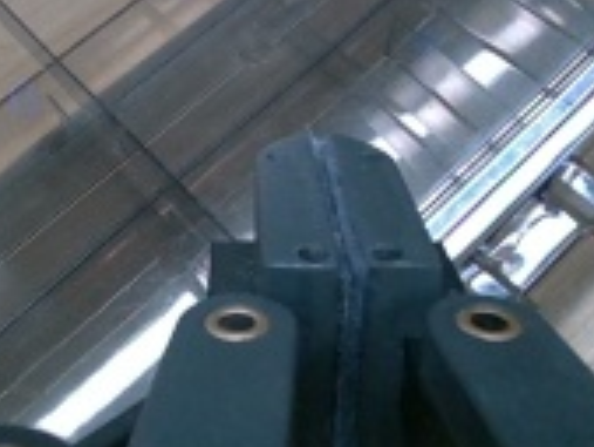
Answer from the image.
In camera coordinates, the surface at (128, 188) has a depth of 23 cm.
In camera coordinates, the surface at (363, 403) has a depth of 9 cm.
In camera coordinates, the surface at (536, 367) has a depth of 7 cm.
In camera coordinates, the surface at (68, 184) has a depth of 23 cm.
